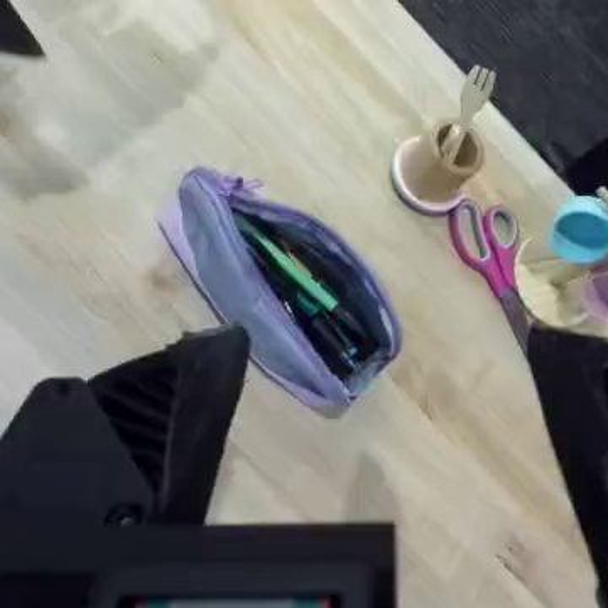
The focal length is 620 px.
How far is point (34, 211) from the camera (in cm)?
47.5
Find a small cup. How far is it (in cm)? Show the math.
Position in the image: (583, 230)
Edge pixels: (581, 262), (596, 198)
Size in the image = √((596 − 581)² + (262 − 198)²) = 66 px
Actual size ≈ 6.0 cm
Distance from the camera = focal length × actual size / size in the image = 620 × 6.0 / 66 = 56.4 cm
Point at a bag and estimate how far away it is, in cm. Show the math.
Position in the image: (200, 228)
Edge pixels: (180, 182), (374, 375)
Size in the image = √((374 − 180)² + (375 − 182)²) = 274 px
Actual size ≈ 20.9 cm
Distance from the camera = focal length × actual size / size in the image = 620 × 20.9 / 274 = 47.3 cm
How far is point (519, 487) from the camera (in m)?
0.562
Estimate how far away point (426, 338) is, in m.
0.569
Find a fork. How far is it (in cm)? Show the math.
Position in the image: (477, 86)
Edge pixels: (450, 161), (485, 68)
Size in the image = √((485 − 450)² + (161 − 68)²) = 99 px
Actual size ≈ 8.6 cm
Distance from the camera = focal length × actual size / size in the image = 620 × 8.6 / 99 = 53.9 cm
